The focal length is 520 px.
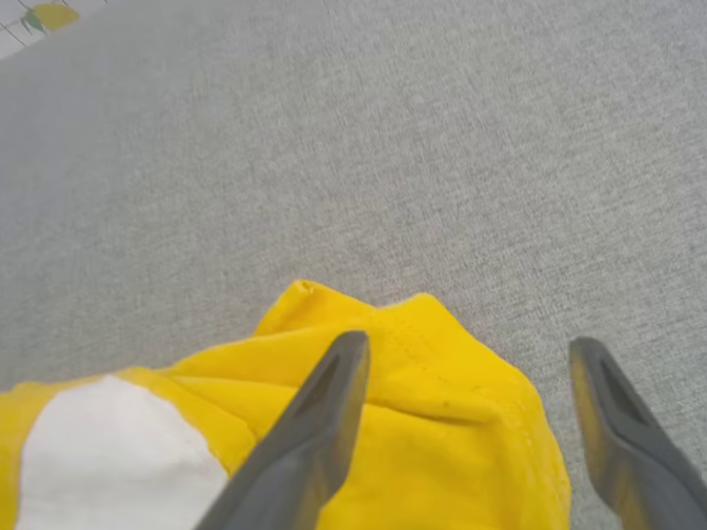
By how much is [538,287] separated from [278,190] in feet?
0.343

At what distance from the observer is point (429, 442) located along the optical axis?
12.4 centimetres

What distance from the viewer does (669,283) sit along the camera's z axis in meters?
0.138

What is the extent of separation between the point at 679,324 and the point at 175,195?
191mm

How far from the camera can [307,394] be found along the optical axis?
89mm

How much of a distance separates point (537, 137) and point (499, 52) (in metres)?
0.045

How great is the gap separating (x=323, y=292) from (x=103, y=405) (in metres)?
0.067

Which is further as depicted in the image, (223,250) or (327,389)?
(223,250)

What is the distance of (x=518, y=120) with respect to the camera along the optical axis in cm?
18.1

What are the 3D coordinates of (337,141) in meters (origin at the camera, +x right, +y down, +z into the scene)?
(-0.005, -0.047, 0.206)

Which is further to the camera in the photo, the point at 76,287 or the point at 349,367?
the point at 76,287

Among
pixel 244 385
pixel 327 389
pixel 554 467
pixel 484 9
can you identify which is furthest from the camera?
pixel 484 9

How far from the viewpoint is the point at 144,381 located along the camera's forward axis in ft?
0.512

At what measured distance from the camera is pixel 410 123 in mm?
197

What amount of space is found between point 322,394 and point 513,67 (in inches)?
6.11

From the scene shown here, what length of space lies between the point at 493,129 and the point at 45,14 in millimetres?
850

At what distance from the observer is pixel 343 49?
0.231m

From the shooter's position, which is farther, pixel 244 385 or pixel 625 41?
pixel 625 41

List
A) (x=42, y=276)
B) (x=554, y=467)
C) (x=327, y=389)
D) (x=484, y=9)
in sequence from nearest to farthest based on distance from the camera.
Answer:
1. (x=327, y=389)
2. (x=554, y=467)
3. (x=484, y=9)
4. (x=42, y=276)

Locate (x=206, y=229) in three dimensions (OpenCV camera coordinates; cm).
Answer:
(-5.3, -1.3, 21.0)

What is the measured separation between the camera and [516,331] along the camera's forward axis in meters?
0.148

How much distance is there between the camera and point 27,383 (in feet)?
0.641

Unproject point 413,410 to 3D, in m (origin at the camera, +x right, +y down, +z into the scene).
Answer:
(0.015, 0.037, 0.129)
